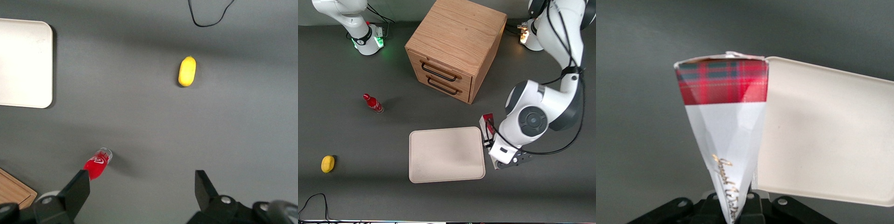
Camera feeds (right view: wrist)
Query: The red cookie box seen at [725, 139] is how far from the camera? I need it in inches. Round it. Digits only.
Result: 4
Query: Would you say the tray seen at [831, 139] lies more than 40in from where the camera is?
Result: no
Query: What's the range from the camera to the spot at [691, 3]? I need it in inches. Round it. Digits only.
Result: 14
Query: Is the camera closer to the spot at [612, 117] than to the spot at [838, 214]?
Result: yes
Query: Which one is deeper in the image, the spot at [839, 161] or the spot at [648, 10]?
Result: spot at [839, 161]
